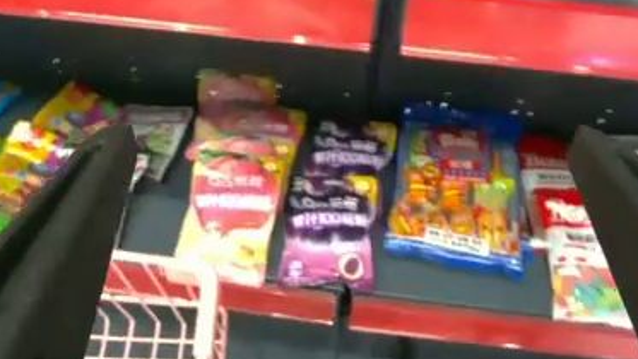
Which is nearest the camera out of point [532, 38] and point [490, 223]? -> Point [532, 38]
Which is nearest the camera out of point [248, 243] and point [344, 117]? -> Point [248, 243]
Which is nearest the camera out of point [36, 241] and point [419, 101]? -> Point [36, 241]
